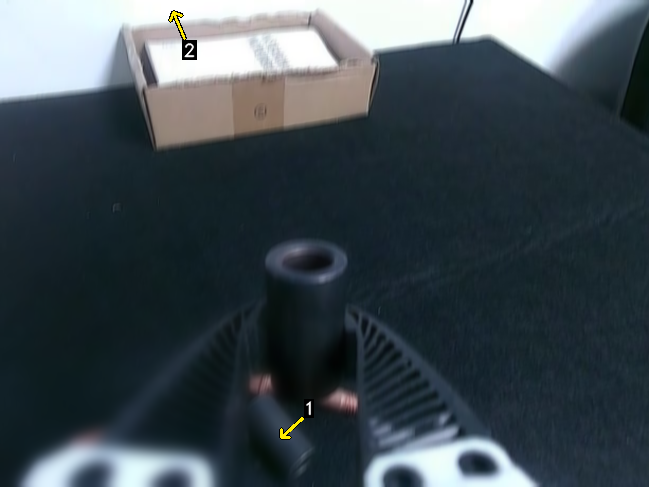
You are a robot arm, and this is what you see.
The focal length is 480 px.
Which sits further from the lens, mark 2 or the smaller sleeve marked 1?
Mark 2

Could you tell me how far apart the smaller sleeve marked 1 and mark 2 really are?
13.4 inches

